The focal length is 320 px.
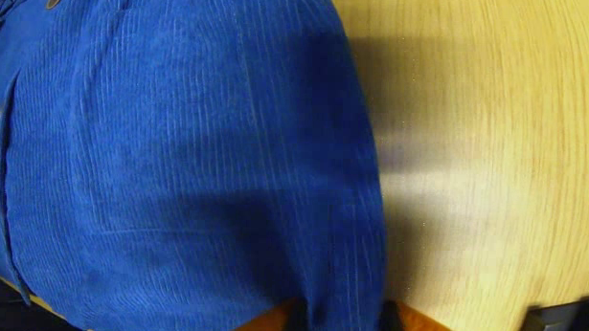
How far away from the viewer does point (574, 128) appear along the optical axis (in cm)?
10.1

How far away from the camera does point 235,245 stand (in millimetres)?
126

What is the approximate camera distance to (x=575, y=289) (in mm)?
99

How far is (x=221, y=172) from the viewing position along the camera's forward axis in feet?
0.405

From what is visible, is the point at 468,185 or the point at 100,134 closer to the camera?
the point at 468,185

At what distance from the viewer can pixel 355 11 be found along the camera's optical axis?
0.395 feet

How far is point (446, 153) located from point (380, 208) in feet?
0.126

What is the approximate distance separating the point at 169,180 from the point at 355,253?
0.087 meters

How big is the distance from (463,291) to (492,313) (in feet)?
0.086

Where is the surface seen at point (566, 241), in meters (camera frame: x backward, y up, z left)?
(-0.102, -0.040, -0.134)

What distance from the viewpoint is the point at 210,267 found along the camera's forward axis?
0.128 meters

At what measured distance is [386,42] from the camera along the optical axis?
0.388 feet

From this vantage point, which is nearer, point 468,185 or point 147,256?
point 468,185

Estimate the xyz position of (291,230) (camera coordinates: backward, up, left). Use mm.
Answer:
(-122, -30, 1)

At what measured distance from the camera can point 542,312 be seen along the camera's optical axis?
10.0 cm

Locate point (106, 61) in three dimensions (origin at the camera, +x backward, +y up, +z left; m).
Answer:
(-0.132, 0.064, 0.101)

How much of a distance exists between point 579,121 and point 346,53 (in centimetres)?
12.2

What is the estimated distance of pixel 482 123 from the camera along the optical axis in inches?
4.36

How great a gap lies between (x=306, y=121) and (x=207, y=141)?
0.042 metres

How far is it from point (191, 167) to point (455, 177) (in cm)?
11.1
